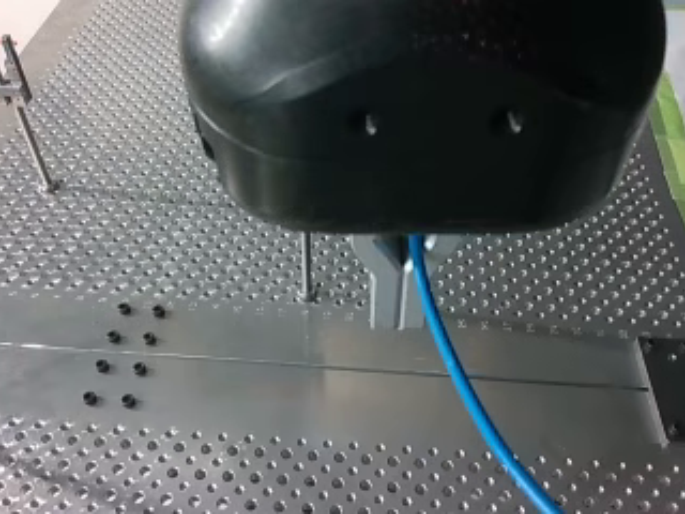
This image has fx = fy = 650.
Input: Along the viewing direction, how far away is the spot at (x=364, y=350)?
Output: 55.1cm
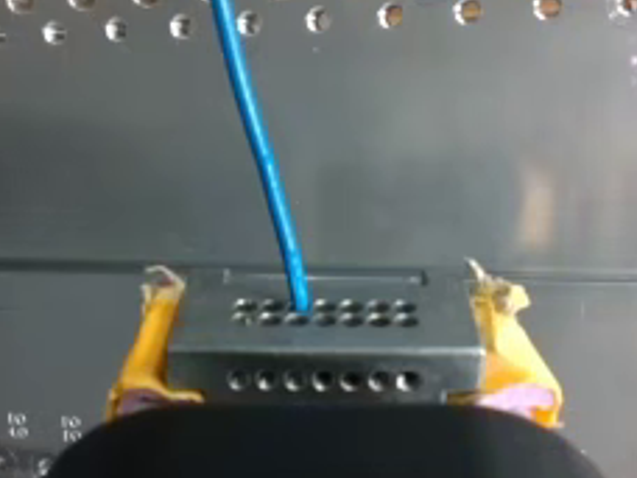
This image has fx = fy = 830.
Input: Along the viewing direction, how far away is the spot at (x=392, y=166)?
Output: 23.5cm
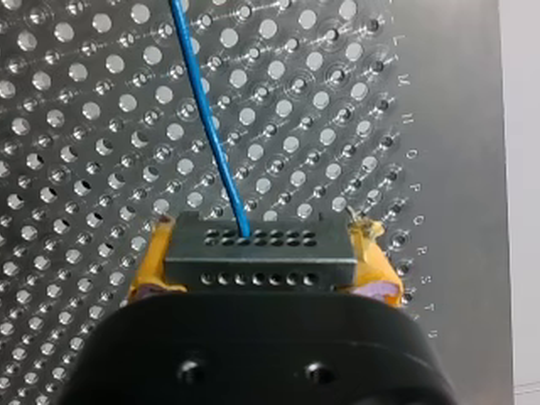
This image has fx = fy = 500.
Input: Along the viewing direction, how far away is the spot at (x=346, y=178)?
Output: 28.2cm
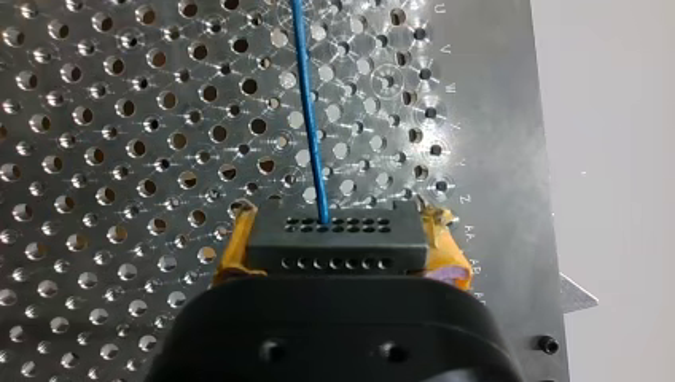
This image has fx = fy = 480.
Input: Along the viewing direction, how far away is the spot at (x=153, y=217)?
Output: 24.1cm
